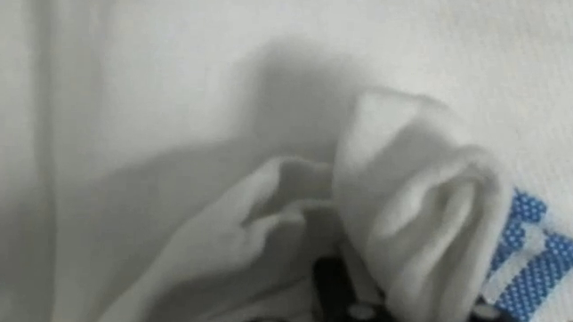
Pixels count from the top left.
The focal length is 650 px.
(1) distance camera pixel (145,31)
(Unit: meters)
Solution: 0.150 meters.
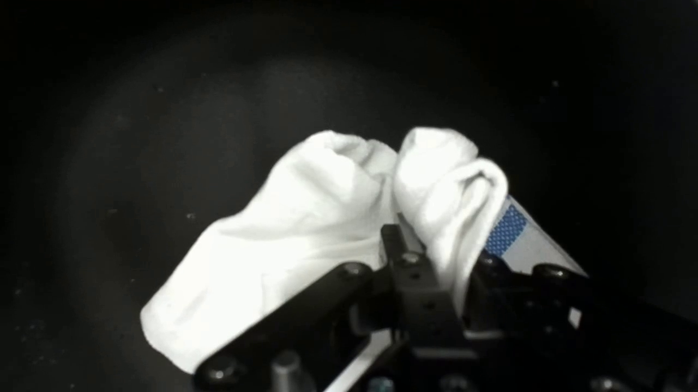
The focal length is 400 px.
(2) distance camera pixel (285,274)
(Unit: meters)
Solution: 0.169 meters.
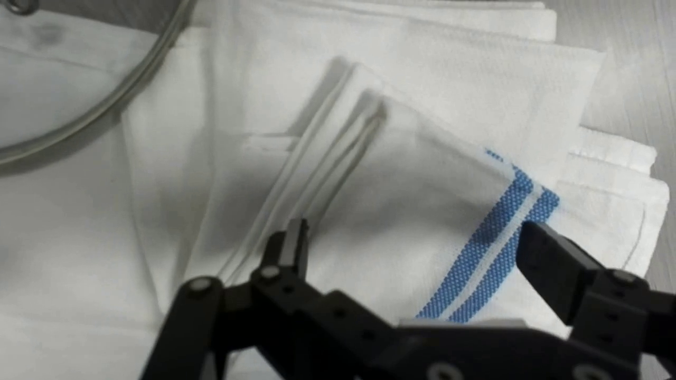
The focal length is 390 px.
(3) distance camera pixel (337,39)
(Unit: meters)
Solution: 0.158 meters.
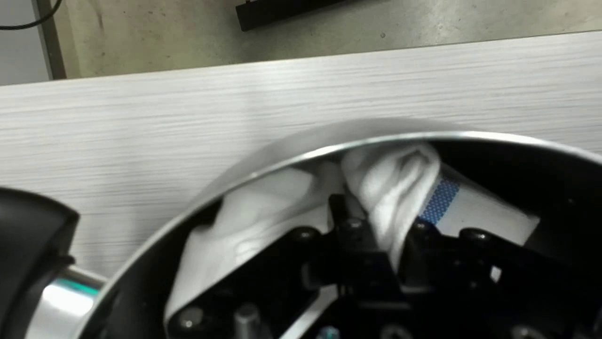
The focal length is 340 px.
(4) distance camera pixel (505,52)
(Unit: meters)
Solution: 0.185 meters.
